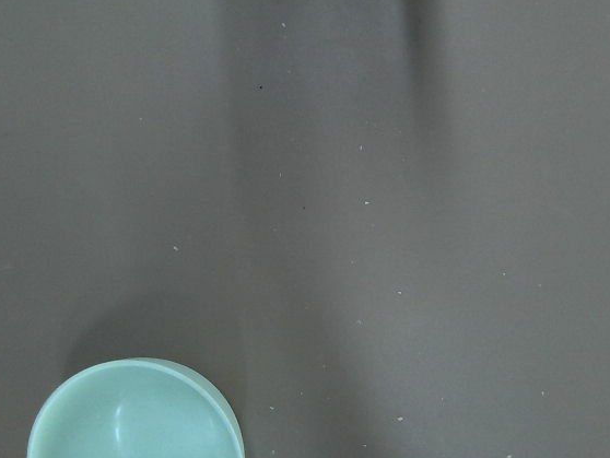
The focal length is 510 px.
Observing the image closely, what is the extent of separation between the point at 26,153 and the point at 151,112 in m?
0.095

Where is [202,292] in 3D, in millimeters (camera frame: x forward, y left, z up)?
(354, 71, -44)

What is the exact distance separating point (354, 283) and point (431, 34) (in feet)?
0.566

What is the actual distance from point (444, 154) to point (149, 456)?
29.3cm

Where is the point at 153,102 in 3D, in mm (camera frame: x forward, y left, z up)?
(353, 104, 87)

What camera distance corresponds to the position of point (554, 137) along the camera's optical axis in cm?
32.5

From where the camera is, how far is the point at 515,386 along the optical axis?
0.334 meters

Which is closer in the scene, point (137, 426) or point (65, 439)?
point (65, 439)

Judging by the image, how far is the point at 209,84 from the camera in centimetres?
34.8

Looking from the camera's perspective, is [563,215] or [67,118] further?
[67,118]

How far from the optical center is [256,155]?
34.7 centimetres

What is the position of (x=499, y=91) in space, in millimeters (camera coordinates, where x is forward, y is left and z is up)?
(328, -127, 90)

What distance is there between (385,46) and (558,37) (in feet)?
0.364

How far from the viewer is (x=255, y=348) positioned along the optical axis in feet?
1.155

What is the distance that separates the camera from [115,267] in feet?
1.182

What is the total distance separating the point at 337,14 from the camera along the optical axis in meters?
0.337

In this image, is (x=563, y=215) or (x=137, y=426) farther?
(x=137, y=426)

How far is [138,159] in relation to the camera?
35.5cm

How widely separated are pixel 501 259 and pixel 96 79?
0.302 m

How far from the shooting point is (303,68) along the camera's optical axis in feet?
1.119

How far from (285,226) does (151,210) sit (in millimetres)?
95
